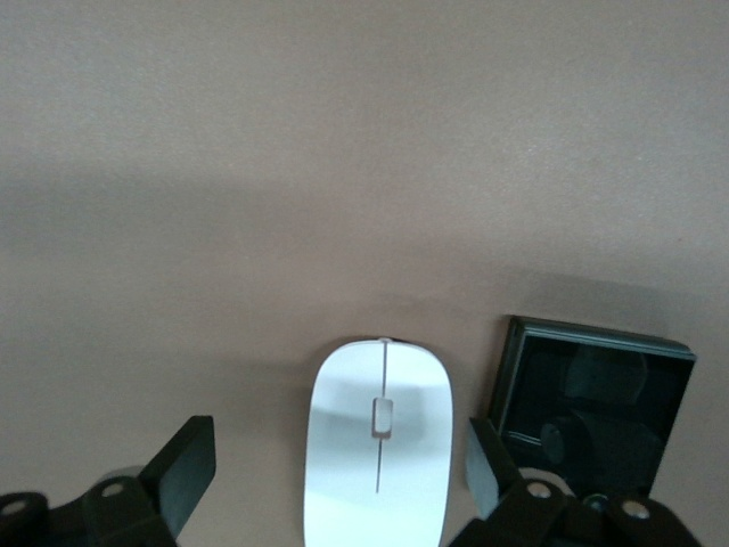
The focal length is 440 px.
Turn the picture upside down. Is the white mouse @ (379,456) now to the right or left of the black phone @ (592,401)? Right.
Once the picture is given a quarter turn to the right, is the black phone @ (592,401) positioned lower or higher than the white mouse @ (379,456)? Lower.
